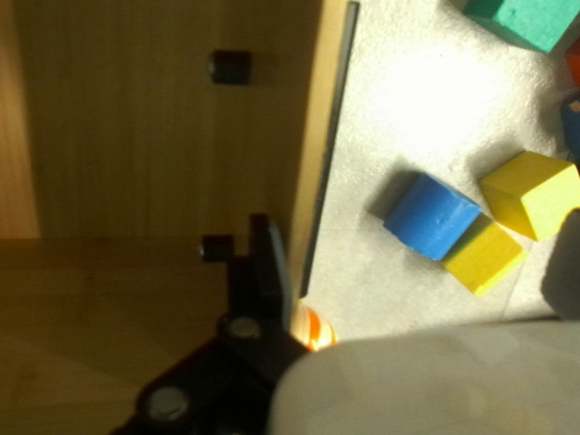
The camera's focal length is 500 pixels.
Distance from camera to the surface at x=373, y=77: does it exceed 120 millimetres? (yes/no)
Yes.
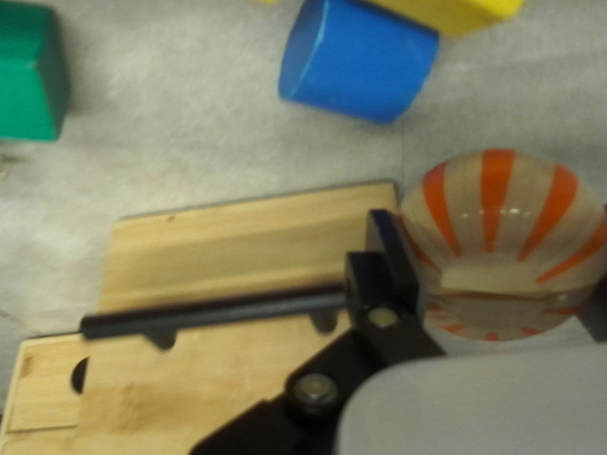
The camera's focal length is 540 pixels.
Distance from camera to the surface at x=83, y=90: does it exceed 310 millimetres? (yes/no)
No.
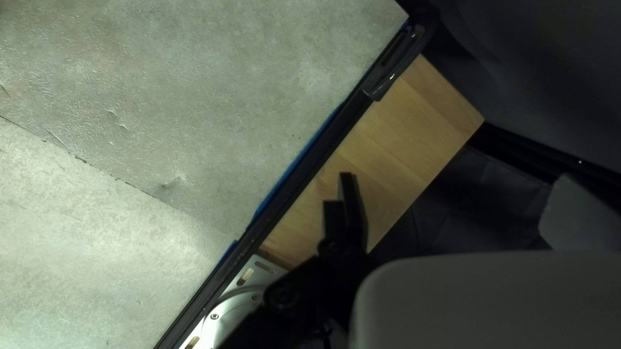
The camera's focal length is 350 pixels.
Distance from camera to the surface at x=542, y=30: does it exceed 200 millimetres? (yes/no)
Yes.
